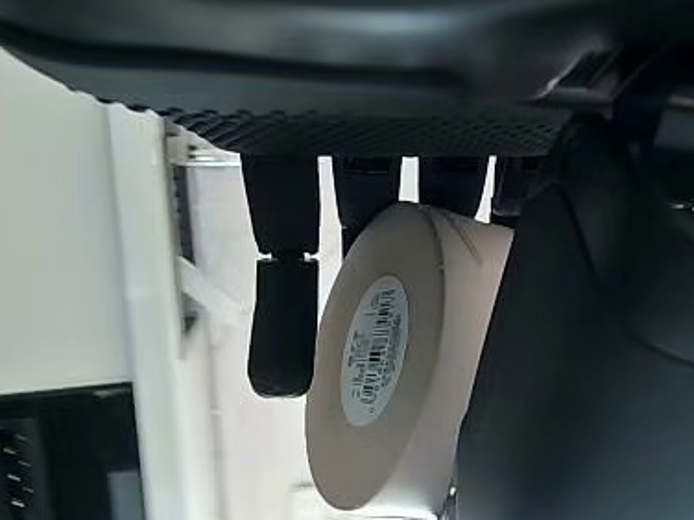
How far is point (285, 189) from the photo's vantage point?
0.15 m

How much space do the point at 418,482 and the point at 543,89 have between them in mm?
77

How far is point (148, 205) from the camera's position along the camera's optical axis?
648 millimetres

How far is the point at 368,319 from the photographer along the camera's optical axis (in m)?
0.13

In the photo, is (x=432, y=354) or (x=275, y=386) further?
(x=275, y=386)

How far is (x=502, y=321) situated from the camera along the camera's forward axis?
0.235 feet

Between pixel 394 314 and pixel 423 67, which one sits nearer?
pixel 423 67

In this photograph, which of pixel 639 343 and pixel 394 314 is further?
pixel 394 314

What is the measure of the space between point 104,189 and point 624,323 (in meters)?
0.69

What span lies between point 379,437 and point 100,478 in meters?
0.70

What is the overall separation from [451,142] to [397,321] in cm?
3.9

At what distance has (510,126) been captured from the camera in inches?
3.68

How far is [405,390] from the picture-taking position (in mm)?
109

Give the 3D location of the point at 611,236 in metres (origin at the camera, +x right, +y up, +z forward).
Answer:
(0.026, 0.002, 0.053)

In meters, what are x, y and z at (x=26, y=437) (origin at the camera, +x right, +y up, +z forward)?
(-0.360, -0.204, 0.684)

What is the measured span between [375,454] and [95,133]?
0.65m

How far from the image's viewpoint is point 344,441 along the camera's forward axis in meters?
0.12

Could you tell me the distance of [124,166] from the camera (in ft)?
2.10

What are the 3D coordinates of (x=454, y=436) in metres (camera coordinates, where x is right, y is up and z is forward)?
(0.019, -0.031, 0.097)

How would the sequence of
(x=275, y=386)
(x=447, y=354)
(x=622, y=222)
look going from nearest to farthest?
(x=622, y=222) → (x=447, y=354) → (x=275, y=386)

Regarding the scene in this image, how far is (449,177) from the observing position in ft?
0.48

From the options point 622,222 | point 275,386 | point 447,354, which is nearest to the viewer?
point 622,222

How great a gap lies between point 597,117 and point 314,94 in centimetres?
3.1
